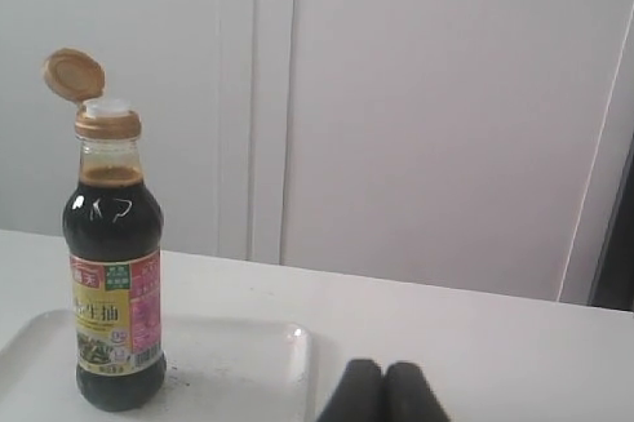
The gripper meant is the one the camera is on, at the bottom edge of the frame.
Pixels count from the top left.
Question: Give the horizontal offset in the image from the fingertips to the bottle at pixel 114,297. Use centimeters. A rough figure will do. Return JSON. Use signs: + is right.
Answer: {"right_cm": -19}

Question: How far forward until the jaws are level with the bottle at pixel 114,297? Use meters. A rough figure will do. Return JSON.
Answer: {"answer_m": 0.31}

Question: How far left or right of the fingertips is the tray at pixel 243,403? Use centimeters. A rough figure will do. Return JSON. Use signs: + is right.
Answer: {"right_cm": -11}

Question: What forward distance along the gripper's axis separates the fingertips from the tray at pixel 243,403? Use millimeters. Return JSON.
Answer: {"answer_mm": 344}

